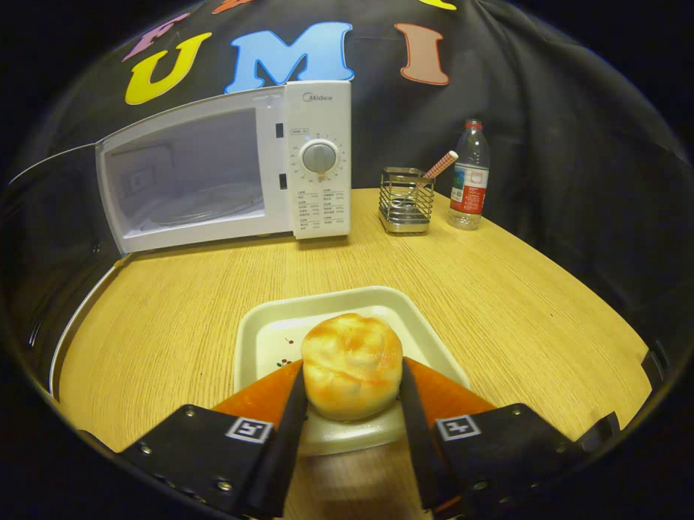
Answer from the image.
What is the Euclidean distance between the white microwave oven at column 318, row 161 and the striped red-and-white stick at column 440, row 165? Roughly is fine. Answer in a sentence.
=> I'd say 156 millimeters.
In this picture, how far from the camera is the striped red-and-white stick at column 440, row 165? Roughly is fine. Tell me briefly.
=> Approximately 280 millimeters.
Can you see whether the spot at pixel column 288, row 356 or the white microwave oven at column 318, row 161 is farther from the camera? Answer in a sentence.
=> It's the white microwave oven at column 318, row 161.
Of the two, the spot at pixel column 227, row 246 and the light wood-grain round tabletop at column 184, row 302, which one is farther back? Tell me briefly.
=> Looks like the spot at pixel column 227, row 246.
The spot at pixel column 245, row 188 — depth? Roughly is fine. Answer in a sentence.
=> The camera is 282 millimeters from the spot at pixel column 245, row 188.
